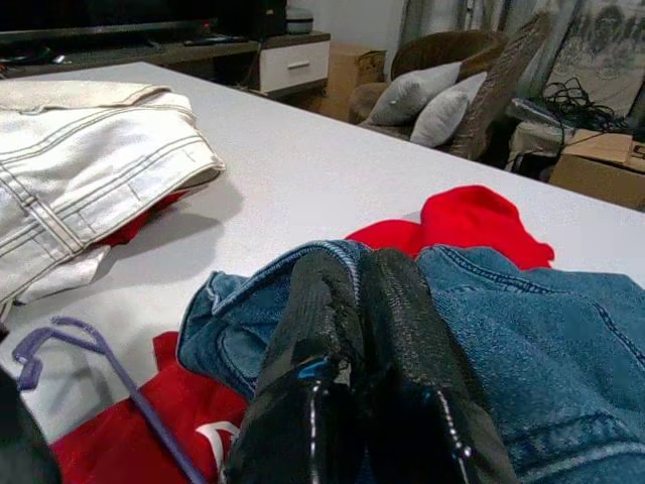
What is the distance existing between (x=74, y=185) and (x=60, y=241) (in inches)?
1.80

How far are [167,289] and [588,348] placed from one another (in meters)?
0.292

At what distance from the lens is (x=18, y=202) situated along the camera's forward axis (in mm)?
285

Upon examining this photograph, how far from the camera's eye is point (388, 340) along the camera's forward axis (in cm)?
6.2

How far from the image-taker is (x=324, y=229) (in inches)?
16.55

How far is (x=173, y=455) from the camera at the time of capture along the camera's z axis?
0.620 ft

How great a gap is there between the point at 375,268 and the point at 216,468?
0.158 metres

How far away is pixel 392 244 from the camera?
1.250 ft

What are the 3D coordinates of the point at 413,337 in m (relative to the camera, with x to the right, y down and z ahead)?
(0.014, 0.015, 0.062)

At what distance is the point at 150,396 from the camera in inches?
8.90

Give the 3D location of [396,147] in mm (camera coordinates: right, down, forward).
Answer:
(114, -138, 623)

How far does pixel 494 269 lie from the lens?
0.296 m

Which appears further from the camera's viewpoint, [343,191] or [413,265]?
[343,191]

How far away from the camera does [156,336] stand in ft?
0.941

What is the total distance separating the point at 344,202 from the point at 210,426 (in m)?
0.305

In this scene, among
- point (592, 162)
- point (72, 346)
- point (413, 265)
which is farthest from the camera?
point (592, 162)

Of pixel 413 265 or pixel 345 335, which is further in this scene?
pixel 413 265

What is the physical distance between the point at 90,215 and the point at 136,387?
15.5 centimetres

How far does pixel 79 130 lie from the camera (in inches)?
12.65

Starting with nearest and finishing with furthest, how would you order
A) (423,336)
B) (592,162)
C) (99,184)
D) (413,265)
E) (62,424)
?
(423,336) → (413,265) → (62,424) → (99,184) → (592,162)

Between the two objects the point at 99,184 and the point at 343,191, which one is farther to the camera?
the point at 343,191

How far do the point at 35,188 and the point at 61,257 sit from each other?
0.056 m

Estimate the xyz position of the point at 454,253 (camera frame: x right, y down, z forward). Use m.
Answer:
(0.099, 0.012, 0.306)
